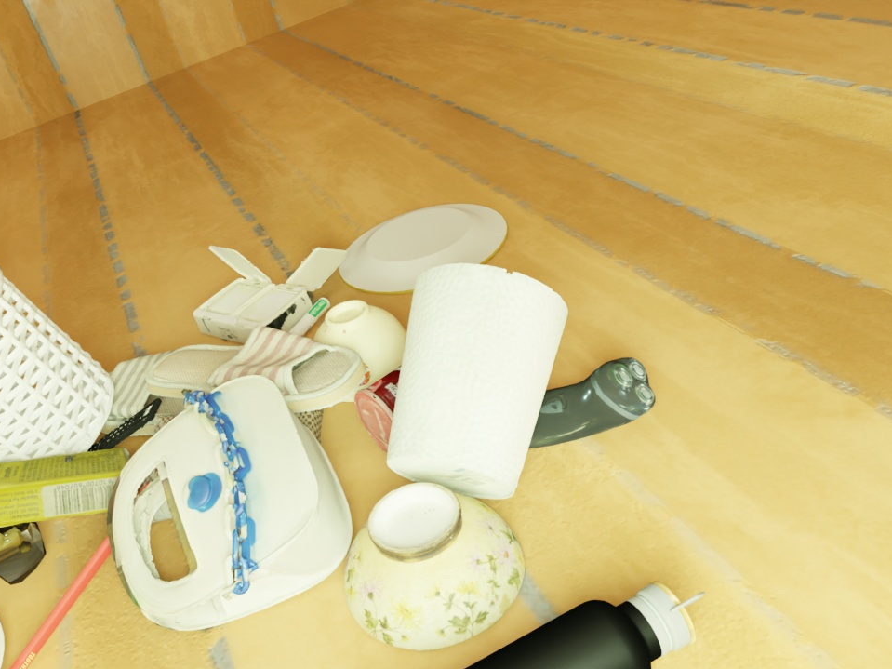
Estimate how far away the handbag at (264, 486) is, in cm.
71.6
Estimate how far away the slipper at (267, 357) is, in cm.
86.1
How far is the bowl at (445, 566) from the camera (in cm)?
64.9
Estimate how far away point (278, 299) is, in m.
1.04
